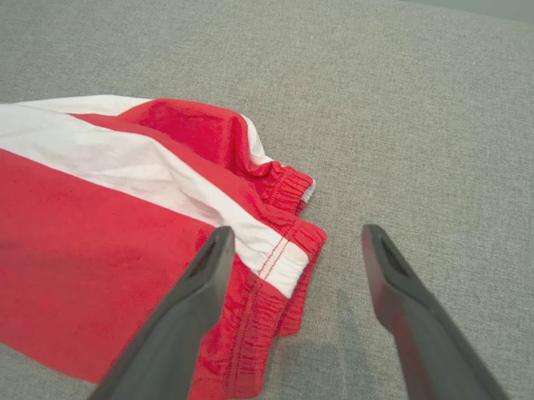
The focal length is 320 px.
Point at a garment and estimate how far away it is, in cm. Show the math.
Location: (53, 200)
Endpoints: (63, 372), (120, 96)
Size in pixels = √((120 − 63)² + (372 − 96)²) = 282 px
Real size ≈ 17.3 cm
Depth = focal length × real size ÷ size in pixels = 320 × 17.3 ÷ 282 = 19.6 cm
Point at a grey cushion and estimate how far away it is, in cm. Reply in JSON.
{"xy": [489, 136], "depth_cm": 24.2}
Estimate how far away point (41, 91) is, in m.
0.256
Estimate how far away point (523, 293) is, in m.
0.201
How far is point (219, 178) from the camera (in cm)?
16.2
